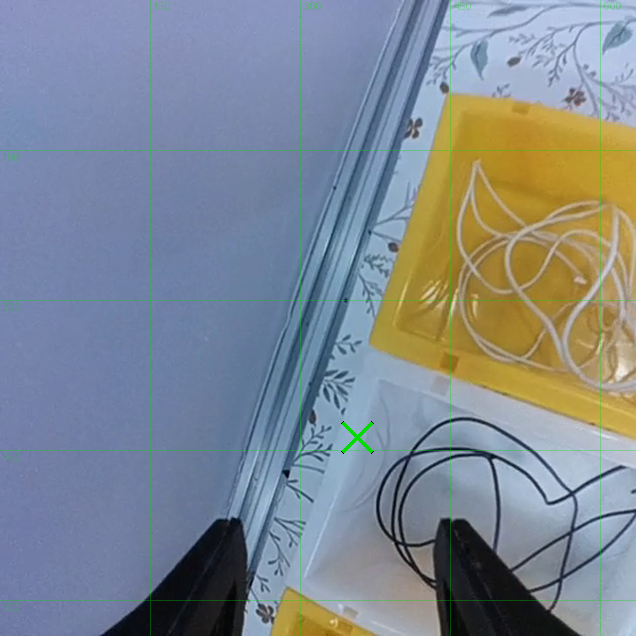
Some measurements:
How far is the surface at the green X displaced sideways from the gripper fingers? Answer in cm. 0.7 centimeters right
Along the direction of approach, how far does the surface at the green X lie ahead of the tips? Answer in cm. approx. 7.9 centimeters
